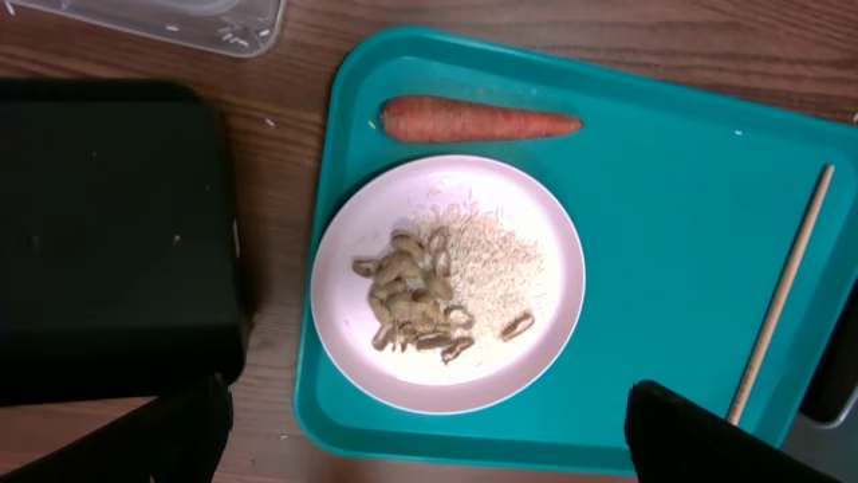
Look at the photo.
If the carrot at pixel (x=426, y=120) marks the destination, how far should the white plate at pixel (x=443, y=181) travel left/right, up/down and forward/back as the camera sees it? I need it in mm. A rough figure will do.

left: 10 / up: 32 / back: 29

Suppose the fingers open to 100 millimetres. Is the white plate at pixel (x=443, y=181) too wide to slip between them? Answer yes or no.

Yes.

